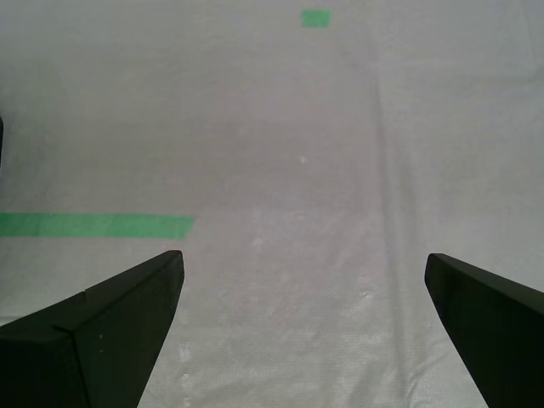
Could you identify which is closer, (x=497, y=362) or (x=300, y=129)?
(x=497, y=362)

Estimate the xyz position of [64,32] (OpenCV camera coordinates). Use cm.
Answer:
(-19.4, -15.8, 29.5)

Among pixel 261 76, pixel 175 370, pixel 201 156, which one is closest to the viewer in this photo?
pixel 175 370

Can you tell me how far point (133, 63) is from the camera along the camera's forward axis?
293mm

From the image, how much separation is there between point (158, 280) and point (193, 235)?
0.578ft

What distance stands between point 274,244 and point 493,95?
0.257 metres

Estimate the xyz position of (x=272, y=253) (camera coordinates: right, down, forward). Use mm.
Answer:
(-4, 38, 260)

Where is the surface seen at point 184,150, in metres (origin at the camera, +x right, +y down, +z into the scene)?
(-0.078, -0.047, 0.276)

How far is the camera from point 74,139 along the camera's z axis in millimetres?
270

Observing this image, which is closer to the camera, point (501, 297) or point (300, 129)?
point (501, 297)

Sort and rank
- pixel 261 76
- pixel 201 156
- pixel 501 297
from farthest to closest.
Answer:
pixel 261 76
pixel 201 156
pixel 501 297

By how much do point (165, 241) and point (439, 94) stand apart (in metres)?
0.282

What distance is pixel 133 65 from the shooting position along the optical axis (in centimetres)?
29.3

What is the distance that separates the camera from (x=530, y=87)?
31.9 cm

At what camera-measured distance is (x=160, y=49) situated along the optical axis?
29.9 cm

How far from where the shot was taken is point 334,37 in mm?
318

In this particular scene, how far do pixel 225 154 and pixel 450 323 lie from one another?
0.727 feet

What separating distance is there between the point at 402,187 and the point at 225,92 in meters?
0.177

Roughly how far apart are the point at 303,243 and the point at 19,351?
0.226 metres

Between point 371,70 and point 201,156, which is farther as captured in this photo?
point 371,70

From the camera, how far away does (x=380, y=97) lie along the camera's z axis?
0.998 feet

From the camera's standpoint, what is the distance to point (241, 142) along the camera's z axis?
0.282 metres

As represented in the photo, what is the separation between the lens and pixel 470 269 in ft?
0.294
